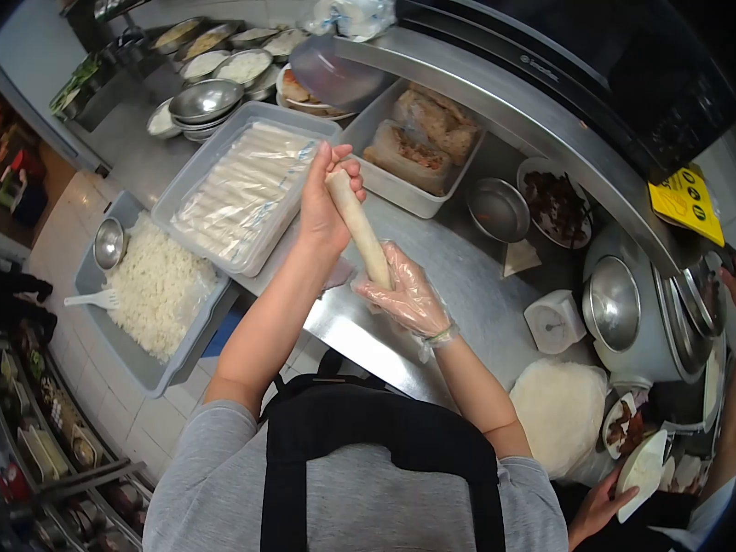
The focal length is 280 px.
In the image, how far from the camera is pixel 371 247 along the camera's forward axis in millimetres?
327

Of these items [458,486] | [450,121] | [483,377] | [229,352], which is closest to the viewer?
[458,486]

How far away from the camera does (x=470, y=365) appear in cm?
32.5

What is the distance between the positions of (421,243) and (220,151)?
1.567ft

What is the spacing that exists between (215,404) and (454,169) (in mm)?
634

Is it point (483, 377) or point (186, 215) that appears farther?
point (186, 215)

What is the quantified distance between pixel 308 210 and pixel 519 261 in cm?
46.9

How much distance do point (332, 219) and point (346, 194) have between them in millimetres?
34

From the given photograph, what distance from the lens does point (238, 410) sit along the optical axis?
0.237 m

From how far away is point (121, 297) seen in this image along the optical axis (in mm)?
631

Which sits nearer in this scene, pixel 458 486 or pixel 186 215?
pixel 458 486

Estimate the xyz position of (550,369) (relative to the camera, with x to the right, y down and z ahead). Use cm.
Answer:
(38.6, 19.0, 48.1)

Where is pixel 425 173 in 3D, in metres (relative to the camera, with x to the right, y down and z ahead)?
(0.116, -0.205, 0.533)

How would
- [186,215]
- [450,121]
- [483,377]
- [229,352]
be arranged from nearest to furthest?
[229,352] < [483,377] < [186,215] < [450,121]

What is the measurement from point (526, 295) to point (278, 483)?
566mm

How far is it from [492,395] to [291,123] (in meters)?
0.665

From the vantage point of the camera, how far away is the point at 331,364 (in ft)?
3.965

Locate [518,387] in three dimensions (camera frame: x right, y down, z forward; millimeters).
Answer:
(303, 216, 472)

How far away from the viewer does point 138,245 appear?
2.166ft

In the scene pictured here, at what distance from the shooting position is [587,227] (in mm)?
560

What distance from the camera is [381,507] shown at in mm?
155

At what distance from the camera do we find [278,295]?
290 mm
